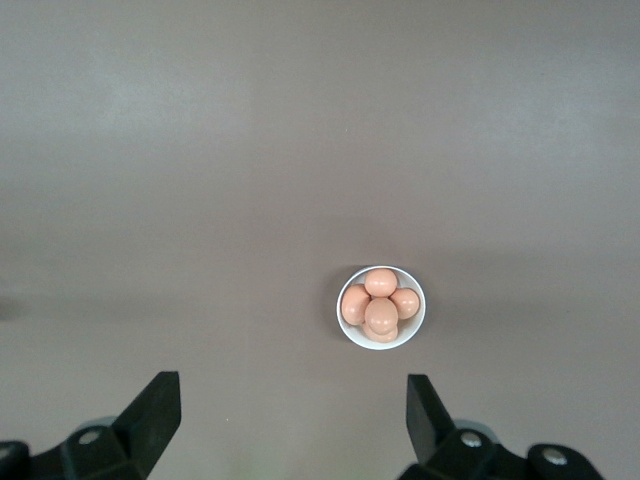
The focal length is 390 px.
Query: Please estimate how far the top egg at column 381, row 282 lies ahead of the gripper tips along its pointing axis. Reply in plain English.
Result: Along where the gripper points, the separation between its tips and the top egg at column 381, row 282 is 33.5 cm.
Query: Please estimate how far the bowl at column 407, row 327 lies ahead of the gripper tips along its pointing axis. Reply in plain English.
Result: Along where the gripper points, the separation between its tips and the bowl is 36.5 cm.
Query: For the top egg at column 381, row 282, what's the left/right correction for the gripper? Reply in plain English.
Result: For the fingers to line up with the top egg at column 381, row 282, the hand should shift 9.0 cm right.
Query: My fingers vs the bowl: how far apart, left to right? Reply in plain English.
Result: The TCP must translate sideways to align with the bowl, by 13.3 cm right.
